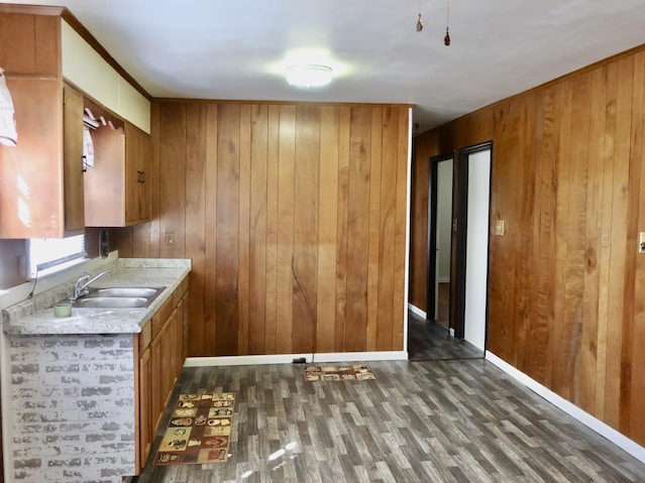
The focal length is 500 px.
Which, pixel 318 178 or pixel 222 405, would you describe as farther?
pixel 318 178

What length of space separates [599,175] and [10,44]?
11.1ft

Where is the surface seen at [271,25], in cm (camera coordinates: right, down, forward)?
(-26, -110, 251)

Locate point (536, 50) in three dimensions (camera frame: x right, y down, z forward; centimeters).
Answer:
(126, -112, 291)

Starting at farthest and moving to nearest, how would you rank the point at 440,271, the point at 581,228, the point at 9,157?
1. the point at 440,271
2. the point at 581,228
3. the point at 9,157

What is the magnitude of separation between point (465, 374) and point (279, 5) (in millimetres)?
3390

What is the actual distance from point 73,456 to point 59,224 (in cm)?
117

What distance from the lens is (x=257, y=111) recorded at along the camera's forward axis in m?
4.43

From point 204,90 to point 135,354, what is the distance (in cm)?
234

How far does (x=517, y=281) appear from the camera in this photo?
4.18 meters

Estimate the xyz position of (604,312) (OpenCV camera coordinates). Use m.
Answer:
(1.81, 0.45, 3.17)

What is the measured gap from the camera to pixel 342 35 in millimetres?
2658

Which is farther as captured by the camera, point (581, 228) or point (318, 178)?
point (318, 178)

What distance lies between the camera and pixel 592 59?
3094 mm

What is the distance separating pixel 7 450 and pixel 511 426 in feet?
9.72

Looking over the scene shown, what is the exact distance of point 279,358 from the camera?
15.1 ft

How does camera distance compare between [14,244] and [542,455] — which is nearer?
[14,244]

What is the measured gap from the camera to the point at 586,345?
3.33 meters

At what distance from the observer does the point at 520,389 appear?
397 cm

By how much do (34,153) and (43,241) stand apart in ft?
2.42

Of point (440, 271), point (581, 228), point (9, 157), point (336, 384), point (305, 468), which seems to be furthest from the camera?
point (440, 271)

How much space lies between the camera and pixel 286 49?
9.56 ft

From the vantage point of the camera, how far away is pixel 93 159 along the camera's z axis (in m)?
3.43
